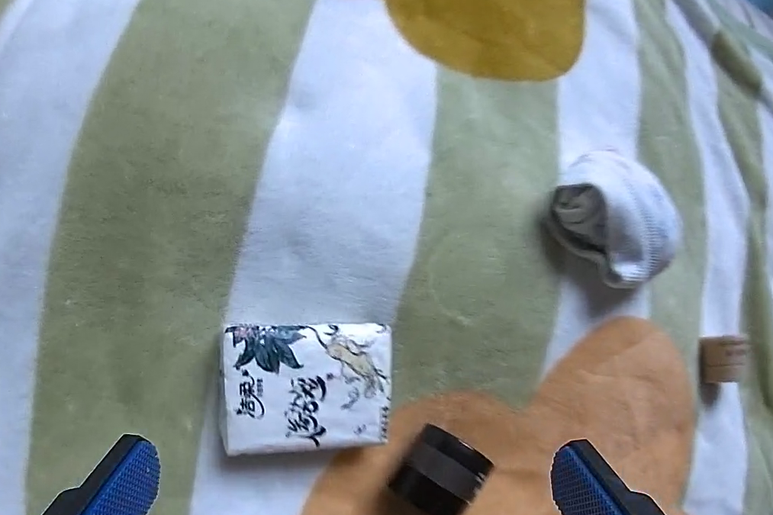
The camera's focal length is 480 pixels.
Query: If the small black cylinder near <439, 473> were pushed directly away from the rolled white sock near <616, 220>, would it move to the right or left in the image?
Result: Left.
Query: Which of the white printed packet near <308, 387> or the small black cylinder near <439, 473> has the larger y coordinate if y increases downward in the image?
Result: The small black cylinder.
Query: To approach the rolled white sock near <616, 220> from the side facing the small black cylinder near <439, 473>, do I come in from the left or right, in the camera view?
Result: Left.
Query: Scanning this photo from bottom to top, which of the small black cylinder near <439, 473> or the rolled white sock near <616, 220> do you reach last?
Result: The rolled white sock.
